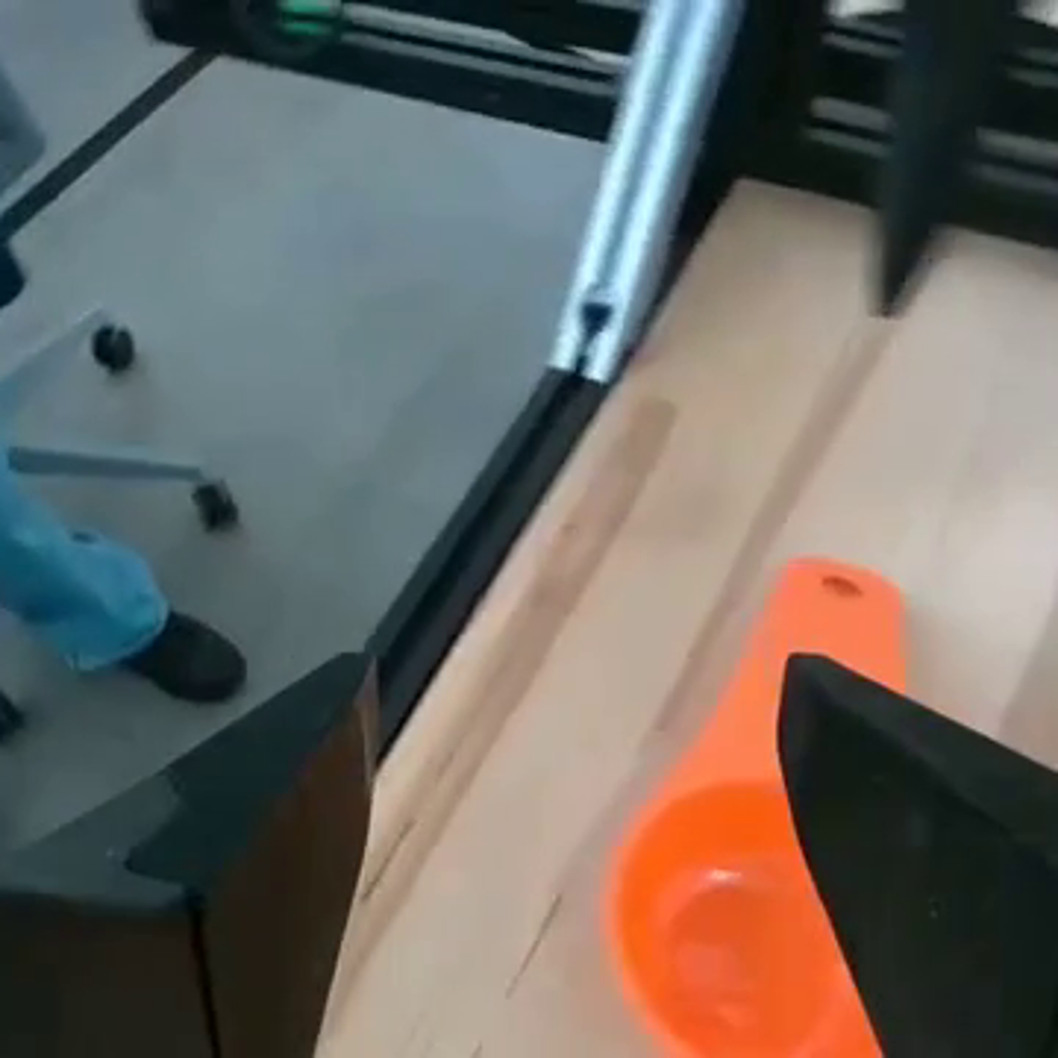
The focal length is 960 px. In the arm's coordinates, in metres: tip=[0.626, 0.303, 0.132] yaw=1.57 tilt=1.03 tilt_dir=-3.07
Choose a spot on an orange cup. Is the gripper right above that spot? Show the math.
Orange cup: at (736, 880)
Where the gripper would land: (607, 921)
Error right in the image ≈ 0.027 m
Error up in the image ≈ 0.011 m
Image right, in the arm's axes = (cos(yaw), sin(yaw)) = (cos(1.57), sin(1.57)) = (0.001, 1.000)
Image up, in the arm's axes = (-sin(yaw), cos(yaw)) = (-1.000, 0.001)
Move = error right · image right + error up · image up = 0.027 · (0.001, 1.000) + 0.011 · (-1.000, 0.001) = (-0.011, 0.027) m
Goal = tip + move = (0.626, 0.303) + (-0.011, 0.027) = (0.615, 0.330) m
Length of the move = √((-0.011)² + 0.027²) = 0.029 m
Lined up (within 0.02 m)? 0.029 ≥ 0.02, so no
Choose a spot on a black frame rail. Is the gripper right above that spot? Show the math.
Black frame rail: at (512, 468)
Where the gripper would land: (607, 921)
Error right in the image ≈ -0.018 m
Error up in the image ≈ 0.135 m
Image right, in the arm's axes = (cos(yaw), sin(yaw)) = (cos(1.57), sin(1.57)) = (0.001, 1.000)
Image up, in the arm's axes = (-sin(yaw), cos(yaw)) = (-1.000, 0.001)
Move = error right · image right + error up · image up = -0.018 · (0.001, 1.000) + 0.135 · (-1.000, 0.001) = (-0.135, -0.018) m
Goal = tip + move = (0.626, 0.303) + (-0.135, -0.018) = (0.491, 0.285) m
Length of the move = √((-0.135)² + (-0.018)²) = 0.136 m
Lined up (within 0.02 m)? 0.136 ≥ 0.02, so no
